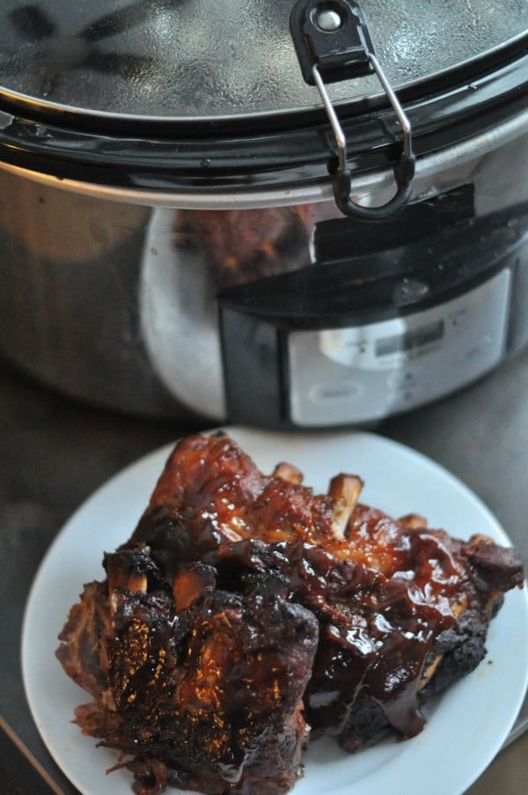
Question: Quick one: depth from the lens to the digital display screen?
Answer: The digital display screen is at a depth of 32.1 inches.

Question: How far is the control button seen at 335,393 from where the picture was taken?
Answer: The control button seen at 335,393 has a depth from the camera of 33.1 inches.

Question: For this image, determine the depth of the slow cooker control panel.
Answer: The depth of the slow cooker control panel is 32.5 inches.

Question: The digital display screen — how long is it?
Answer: The estimated length of the digital display screen is 1.5 inches.

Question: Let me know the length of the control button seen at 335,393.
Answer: Physically, the control button seen at 335,393 is about 1.2 inches in length.

